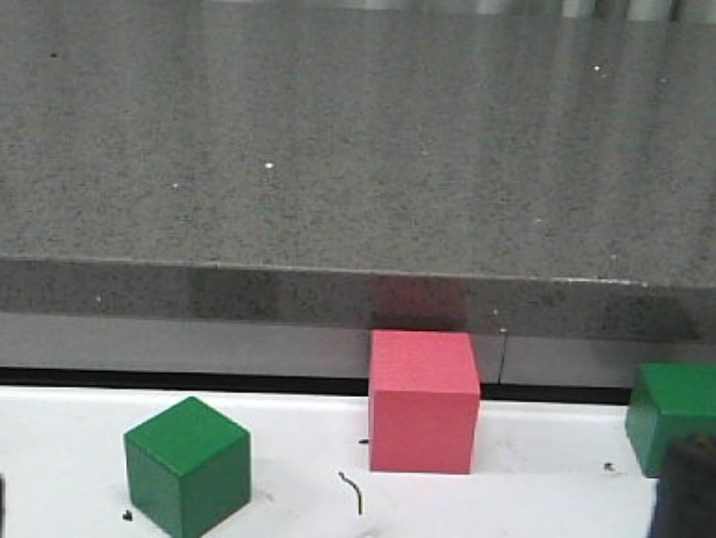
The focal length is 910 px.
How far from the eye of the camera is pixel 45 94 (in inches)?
30.92

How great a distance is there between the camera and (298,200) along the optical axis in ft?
2.06

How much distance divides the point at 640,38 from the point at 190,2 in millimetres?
519

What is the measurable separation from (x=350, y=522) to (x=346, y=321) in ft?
0.41

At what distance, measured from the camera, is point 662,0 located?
3.651 feet

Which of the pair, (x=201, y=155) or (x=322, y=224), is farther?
(x=201, y=155)

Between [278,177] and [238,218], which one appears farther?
[278,177]

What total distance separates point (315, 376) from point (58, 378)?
0.552 feet

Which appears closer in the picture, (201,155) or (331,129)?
(201,155)

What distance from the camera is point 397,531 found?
1.622 feet

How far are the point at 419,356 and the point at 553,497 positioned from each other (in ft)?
0.36

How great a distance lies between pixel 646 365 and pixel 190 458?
278 mm

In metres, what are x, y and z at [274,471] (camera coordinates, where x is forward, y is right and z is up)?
(0.531, -0.049, -0.118)

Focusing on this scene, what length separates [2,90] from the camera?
790mm

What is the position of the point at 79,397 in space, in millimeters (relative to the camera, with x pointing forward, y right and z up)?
(581, -178, -82)

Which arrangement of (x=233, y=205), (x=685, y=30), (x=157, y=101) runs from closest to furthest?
(x=233, y=205)
(x=157, y=101)
(x=685, y=30)

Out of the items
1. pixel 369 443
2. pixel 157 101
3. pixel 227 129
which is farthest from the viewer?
pixel 157 101

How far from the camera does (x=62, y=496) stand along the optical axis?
0.51 meters

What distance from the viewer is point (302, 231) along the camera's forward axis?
58.7 centimetres

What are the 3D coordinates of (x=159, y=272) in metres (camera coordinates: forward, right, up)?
(0.549, -0.120, -0.002)

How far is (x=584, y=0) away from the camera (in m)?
1.11

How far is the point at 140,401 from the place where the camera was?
580mm

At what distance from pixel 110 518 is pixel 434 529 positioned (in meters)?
0.18
